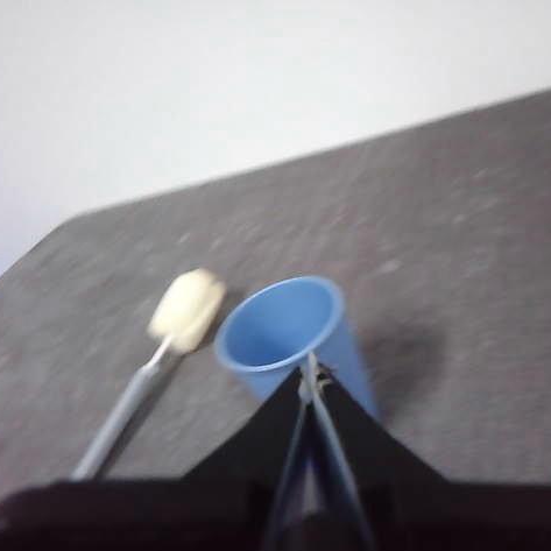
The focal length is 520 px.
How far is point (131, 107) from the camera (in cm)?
84.1
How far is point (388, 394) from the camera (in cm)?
38.2
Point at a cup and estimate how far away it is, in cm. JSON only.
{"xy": [292, 319], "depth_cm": 36.6}
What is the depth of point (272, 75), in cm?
74.1
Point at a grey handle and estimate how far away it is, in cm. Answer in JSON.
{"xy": [142, 381], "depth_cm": 47.7}
